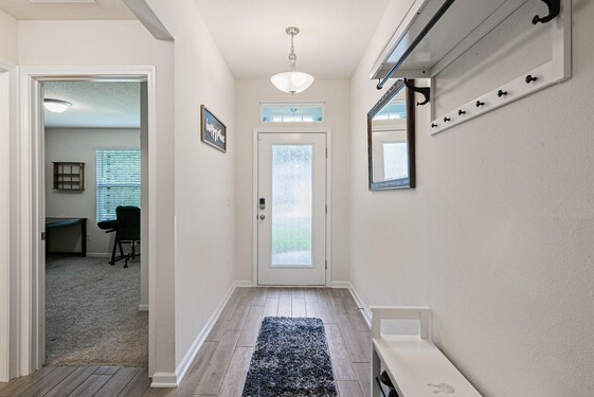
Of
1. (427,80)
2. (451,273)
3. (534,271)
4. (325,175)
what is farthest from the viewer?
(325,175)

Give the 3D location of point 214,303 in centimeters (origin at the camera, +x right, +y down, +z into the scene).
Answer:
(-76, 96, 308)

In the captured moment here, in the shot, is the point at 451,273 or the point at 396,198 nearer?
the point at 451,273

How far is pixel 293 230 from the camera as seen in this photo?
4172 millimetres

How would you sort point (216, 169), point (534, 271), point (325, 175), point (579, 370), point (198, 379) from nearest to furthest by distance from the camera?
point (579, 370) < point (534, 271) < point (198, 379) < point (216, 169) < point (325, 175)

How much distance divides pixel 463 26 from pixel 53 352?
323 cm

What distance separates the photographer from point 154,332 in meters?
2.07

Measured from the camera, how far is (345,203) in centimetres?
415

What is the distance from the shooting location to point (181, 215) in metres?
2.16

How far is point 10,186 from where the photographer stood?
2.08 metres

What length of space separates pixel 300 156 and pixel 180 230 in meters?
2.28

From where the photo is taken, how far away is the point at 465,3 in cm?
106

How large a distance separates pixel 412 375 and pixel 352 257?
278cm

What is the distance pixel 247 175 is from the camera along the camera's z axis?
13.6ft

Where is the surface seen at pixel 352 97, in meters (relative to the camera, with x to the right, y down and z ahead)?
(0.64, -1.19, 4.00)

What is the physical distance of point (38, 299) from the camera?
7.24 ft

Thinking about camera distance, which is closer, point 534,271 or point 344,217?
point 534,271

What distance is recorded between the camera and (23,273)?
2128 millimetres

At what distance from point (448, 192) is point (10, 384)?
2.77 m

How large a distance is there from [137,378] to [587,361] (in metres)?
2.29

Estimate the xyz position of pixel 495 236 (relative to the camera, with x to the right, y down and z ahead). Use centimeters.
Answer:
(64, 12, 113)

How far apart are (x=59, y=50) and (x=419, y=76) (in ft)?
7.47

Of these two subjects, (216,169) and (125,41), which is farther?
(216,169)
